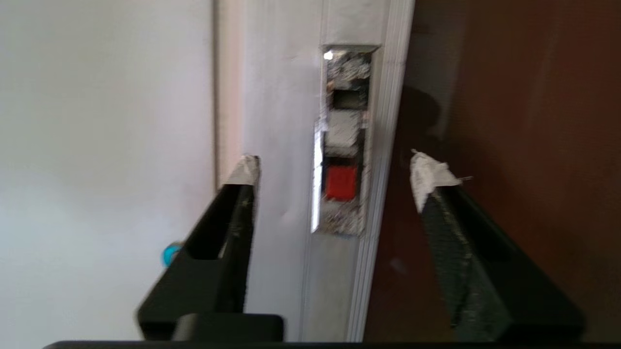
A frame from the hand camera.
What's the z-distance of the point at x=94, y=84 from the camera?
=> 38.4 centimeters
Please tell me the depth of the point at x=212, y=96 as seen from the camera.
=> 36.3 centimeters
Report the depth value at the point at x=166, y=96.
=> 37.4 centimeters
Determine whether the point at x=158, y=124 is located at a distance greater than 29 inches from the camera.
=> no
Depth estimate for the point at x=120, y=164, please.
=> 41.0 centimeters
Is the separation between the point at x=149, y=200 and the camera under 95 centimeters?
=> yes
